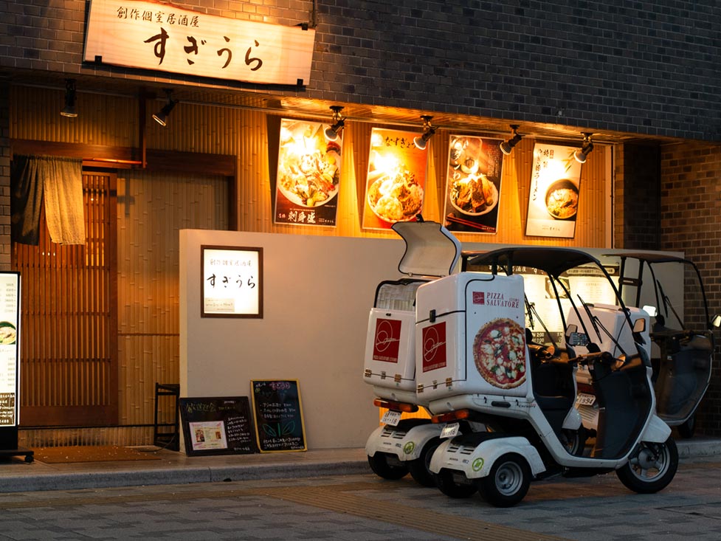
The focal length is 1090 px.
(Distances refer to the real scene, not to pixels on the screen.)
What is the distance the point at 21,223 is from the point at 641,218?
872cm

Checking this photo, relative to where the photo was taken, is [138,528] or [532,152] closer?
[138,528]

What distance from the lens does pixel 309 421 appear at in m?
13.0

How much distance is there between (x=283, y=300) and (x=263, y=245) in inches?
27.4

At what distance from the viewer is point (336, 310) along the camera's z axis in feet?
43.4

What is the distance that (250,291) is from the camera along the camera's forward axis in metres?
12.8

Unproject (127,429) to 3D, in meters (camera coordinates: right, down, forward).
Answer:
(-2.78, 1.89, 12.98)

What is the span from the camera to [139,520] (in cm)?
872

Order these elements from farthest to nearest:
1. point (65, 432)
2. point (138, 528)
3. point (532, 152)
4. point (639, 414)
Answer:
point (532, 152)
point (65, 432)
point (639, 414)
point (138, 528)

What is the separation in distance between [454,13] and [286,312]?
4159 millimetres

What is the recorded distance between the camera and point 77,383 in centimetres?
1294

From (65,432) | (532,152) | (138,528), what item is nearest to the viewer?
(138,528)

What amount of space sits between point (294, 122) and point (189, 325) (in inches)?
120

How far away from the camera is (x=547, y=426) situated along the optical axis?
1003 cm

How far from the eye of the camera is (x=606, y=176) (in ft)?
52.7

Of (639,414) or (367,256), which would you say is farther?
(367,256)

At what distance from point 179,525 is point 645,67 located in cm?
929

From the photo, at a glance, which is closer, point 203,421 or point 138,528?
point 138,528

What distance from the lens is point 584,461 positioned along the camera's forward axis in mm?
10167

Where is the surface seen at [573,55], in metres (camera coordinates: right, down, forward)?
(2.75, -2.76, 14.11)

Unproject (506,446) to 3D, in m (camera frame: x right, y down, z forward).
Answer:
(1.29, 1.56, 9.67)

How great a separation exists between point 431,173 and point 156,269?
3.92 m

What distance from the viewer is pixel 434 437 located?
1060cm
